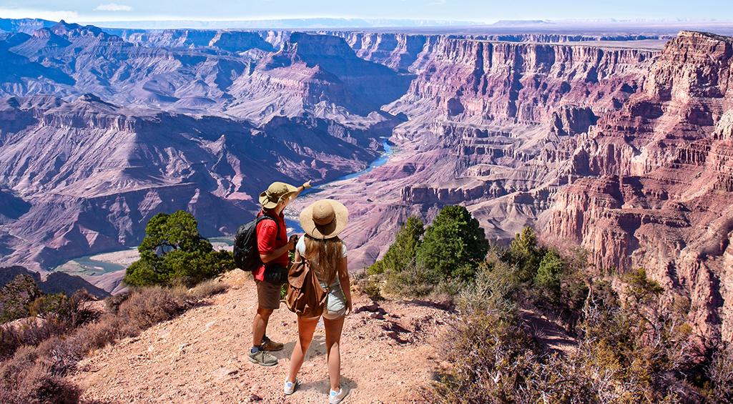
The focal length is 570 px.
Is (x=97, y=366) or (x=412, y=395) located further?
(x=97, y=366)

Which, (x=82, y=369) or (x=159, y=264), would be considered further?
(x=159, y=264)

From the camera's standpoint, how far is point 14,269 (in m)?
46.6

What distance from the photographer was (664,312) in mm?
14867

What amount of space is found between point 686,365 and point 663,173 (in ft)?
198

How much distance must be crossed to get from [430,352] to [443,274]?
1117cm

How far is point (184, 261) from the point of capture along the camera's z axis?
23047 millimetres

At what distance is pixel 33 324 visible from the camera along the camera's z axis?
54.4 feet

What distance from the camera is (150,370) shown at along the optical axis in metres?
12.5

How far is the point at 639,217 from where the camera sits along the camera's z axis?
57625mm

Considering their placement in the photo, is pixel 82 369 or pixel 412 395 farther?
pixel 82 369

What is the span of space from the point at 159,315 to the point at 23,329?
3.92m

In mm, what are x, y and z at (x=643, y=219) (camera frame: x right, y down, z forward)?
(27664, 1782, 56875)

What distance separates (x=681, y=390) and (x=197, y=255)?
18323mm

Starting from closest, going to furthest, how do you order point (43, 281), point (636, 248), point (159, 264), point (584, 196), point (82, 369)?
point (82, 369) → point (159, 264) → point (43, 281) → point (636, 248) → point (584, 196)

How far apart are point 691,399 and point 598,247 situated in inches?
1961

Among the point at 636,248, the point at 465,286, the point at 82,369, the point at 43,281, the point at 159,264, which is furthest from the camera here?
the point at 636,248

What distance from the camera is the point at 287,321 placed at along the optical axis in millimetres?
14430

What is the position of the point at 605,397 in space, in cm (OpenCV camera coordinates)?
(362, 296, 864)

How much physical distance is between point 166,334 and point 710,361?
14486 millimetres

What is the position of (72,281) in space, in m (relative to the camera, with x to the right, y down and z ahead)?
(-24.04, 6.49, 46.66)

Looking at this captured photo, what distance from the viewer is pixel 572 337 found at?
18906 mm

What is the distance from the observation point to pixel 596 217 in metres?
65.2
